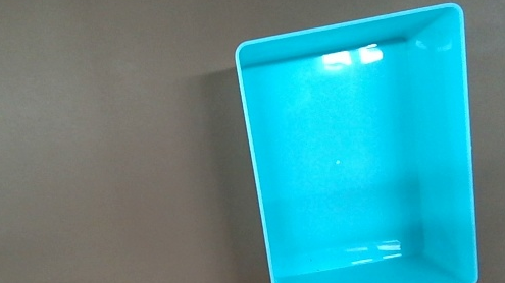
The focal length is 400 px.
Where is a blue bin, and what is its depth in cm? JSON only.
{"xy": [356, 106], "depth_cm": 52.4}
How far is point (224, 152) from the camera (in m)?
0.535
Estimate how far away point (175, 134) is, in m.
0.531
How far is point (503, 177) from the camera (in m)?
0.538
